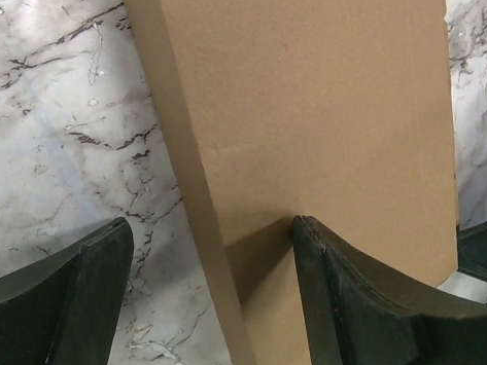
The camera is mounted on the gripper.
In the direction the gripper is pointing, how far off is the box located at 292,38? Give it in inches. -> About 1.7 inches
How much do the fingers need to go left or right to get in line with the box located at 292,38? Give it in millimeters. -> 29 millimeters to the right
